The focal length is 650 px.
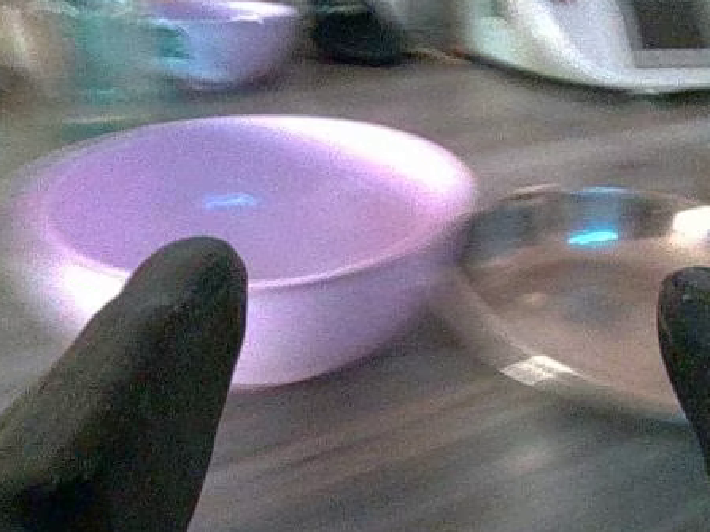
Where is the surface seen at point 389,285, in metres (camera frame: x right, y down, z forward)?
(0.010, 0.005, 0.182)

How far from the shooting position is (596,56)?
1.713 ft

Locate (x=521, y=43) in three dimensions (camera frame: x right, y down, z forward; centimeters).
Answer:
(15.4, -20.5, 57.4)

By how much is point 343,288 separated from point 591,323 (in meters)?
0.120

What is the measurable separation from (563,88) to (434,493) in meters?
0.500

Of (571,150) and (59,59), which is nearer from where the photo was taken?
(59,59)

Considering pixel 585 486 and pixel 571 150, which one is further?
pixel 571 150

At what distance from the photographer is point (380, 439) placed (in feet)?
0.651

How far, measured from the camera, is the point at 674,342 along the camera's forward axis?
94 millimetres

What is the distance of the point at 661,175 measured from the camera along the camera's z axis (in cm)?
39.5

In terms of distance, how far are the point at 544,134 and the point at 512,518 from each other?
35.2 cm

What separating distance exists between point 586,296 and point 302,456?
0.440 feet

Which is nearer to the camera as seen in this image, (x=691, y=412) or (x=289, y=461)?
(x=691, y=412)

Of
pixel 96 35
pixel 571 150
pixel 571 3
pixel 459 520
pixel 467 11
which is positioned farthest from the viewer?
pixel 467 11

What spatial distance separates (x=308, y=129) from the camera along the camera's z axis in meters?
0.272

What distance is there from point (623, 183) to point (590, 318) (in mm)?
168

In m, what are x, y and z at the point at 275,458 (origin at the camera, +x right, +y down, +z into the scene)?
(-0.023, 0.056, 0.192)

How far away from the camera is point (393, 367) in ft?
0.739

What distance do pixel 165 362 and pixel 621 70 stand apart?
543 millimetres

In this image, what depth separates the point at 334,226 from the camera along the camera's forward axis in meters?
0.254

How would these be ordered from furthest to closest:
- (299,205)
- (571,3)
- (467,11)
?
(467,11), (571,3), (299,205)

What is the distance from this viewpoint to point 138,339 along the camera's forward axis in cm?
7.2

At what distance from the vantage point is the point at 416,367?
8.87 inches
